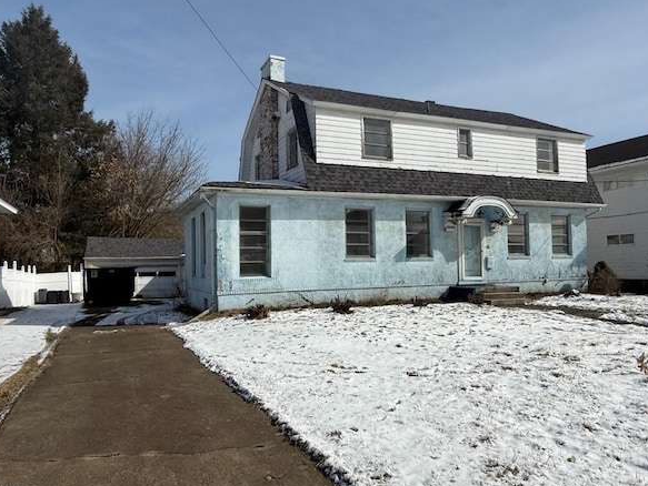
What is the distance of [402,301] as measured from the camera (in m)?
14.6

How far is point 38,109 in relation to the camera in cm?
3449

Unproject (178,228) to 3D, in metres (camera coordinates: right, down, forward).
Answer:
(-10.77, -1.11, 37.73)

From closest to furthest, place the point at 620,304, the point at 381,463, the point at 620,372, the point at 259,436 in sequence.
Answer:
the point at 381,463, the point at 259,436, the point at 620,372, the point at 620,304

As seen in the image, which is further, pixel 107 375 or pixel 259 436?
pixel 107 375

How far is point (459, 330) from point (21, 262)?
29.8 metres

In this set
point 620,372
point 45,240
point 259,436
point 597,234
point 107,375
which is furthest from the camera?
point 45,240

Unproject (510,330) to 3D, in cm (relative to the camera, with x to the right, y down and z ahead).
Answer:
(351, 164, 959)

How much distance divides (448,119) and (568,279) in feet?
22.3

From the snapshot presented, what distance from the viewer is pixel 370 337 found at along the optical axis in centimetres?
913

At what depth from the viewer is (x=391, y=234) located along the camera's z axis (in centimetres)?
1472

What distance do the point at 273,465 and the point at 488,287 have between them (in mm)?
12485

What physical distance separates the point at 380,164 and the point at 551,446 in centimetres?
1186

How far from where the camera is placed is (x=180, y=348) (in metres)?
9.23

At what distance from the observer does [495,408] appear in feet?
16.0

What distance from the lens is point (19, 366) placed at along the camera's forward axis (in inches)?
314

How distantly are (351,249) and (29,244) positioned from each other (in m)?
24.9

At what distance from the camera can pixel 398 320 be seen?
11.2 m

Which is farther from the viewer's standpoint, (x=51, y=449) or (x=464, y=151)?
(x=464, y=151)

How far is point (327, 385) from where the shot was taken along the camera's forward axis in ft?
19.7

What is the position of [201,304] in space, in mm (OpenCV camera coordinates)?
(-3424, 1726, 14285)

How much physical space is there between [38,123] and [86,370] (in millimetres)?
32851

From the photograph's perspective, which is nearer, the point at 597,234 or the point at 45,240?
the point at 597,234
